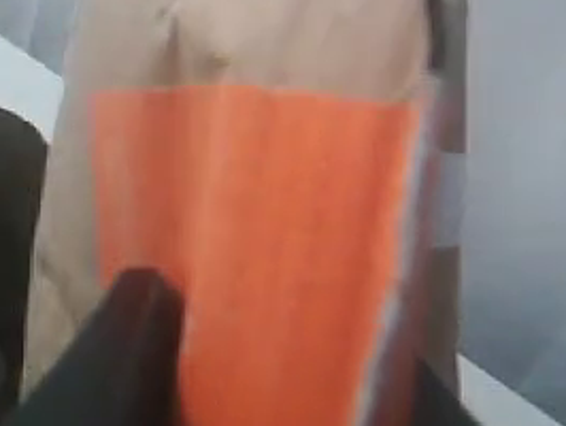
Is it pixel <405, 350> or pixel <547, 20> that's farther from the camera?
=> Pixel <547, 20>.
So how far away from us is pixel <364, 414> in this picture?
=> About 9.4 cm.
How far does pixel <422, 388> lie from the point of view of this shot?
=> About 9.2 cm.
